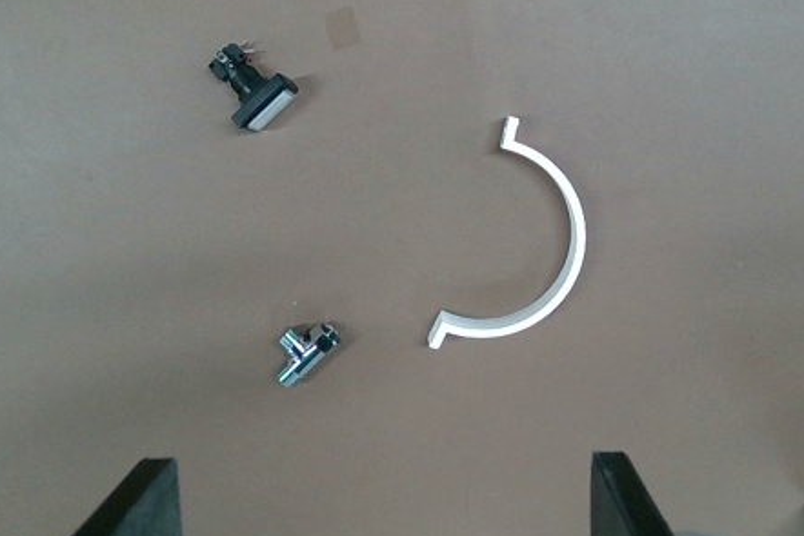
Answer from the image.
Which way should I jog the tool to line it up with the curved strip, left or right?
right
Compute the distance along the gripper's forward axis from the finger tips to the curved strip. Answer in cm.
about 39.9 centimeters
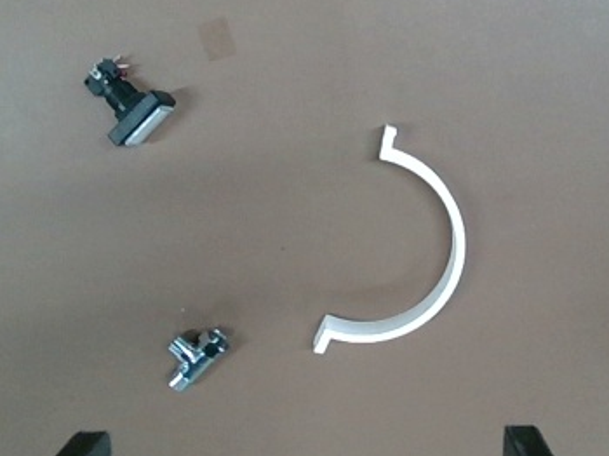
Compute the distance along the gripper's forward axis from the finger tips to the curved strip. Answer in cm.
about 38.4 centimeters
